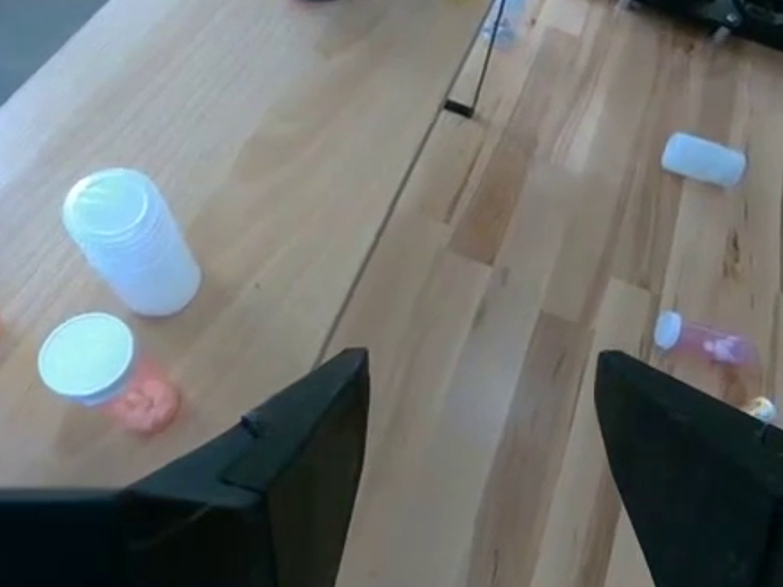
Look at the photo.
Query: If the image gets a direction arrow showing which way the gripper must move to reach the pink bottle at <725, 347>, does it point left or right?
Result: Right
Query: If this photo were flipped top to bottom, which half would the pink bottle at <725, 347> appear in, left or right?
Result: Right
